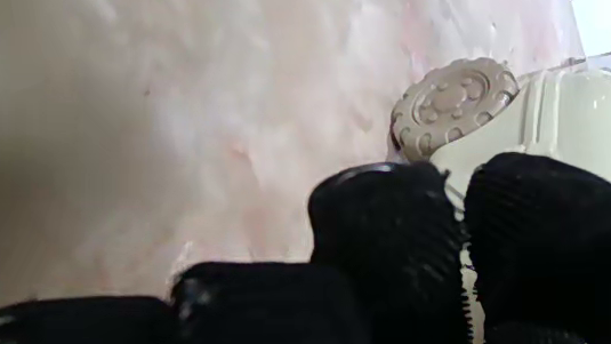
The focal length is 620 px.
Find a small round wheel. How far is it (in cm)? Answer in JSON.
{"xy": [455, 103], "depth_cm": 26.4}
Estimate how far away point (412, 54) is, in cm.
34.0
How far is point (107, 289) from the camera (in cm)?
13.8
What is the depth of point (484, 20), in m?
0.49
